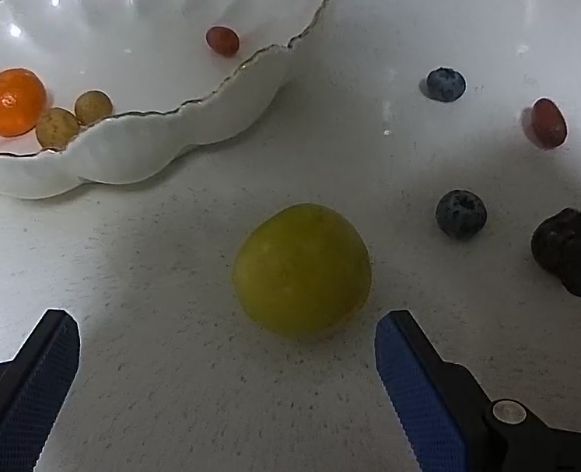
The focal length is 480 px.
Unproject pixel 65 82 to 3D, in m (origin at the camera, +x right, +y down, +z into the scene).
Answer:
(-0.158, -0.108, 0.299)

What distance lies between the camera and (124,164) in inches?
7.40

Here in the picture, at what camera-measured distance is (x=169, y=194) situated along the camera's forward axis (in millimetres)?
233

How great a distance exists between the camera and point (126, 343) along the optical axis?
18.5 centimetres

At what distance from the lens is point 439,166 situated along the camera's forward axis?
0.750 feet

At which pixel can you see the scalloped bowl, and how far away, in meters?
(108, 161), 0.181 meters

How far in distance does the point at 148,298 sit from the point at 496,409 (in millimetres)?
155

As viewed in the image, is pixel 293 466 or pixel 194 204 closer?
pixel 293 466

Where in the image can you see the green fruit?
(300, 270)

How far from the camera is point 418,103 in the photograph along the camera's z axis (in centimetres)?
25.9

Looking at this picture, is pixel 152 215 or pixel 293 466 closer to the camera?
pixel 293 466

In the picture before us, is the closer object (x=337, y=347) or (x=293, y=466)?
(x=293, y=466)

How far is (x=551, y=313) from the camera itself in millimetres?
175

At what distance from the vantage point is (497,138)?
9.33 inches

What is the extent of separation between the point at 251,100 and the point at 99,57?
0.589ft

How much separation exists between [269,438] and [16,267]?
0.493 feet

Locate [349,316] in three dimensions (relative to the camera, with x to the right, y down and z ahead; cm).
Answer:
(2.1, 2.8, 16.6)

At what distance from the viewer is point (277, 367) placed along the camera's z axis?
17.5 cm

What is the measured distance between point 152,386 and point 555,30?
357mm
